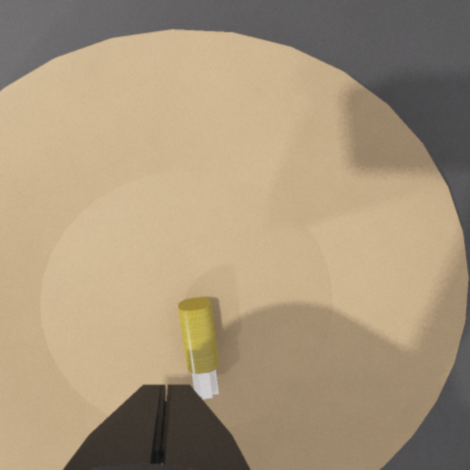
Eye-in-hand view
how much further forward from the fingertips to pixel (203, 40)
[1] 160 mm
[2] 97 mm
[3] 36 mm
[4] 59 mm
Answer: [3]
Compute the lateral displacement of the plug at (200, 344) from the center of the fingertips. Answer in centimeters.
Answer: Right by 1.3 cm
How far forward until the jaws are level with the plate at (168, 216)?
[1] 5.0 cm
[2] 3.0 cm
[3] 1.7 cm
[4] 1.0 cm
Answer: [1]
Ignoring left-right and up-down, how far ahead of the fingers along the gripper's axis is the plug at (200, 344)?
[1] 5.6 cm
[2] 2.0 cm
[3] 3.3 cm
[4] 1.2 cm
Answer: [3]
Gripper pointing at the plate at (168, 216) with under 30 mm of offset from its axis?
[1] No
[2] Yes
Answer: [1]
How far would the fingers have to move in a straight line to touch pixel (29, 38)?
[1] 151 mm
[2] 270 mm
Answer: [1]
